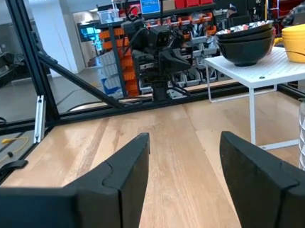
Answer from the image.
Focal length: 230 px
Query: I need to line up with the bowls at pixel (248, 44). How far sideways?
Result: The left-right offset of the bowls at pixel (248, 44) with respect to the end effector is 16.1 centimetres to the right.
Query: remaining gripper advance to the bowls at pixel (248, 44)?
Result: Along where the gripper points, the separation between its tips and the bowls at pixel (248, 44) is 36.5 centimetres.
